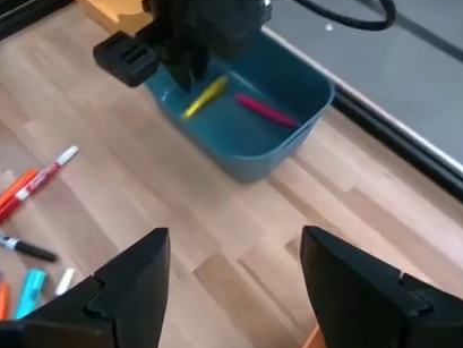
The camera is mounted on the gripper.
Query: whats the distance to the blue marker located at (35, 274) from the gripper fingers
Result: about 13.1in
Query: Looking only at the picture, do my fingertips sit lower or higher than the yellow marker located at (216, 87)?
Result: lower
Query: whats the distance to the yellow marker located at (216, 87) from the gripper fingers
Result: about 15.9in
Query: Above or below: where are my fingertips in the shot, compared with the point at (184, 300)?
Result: above
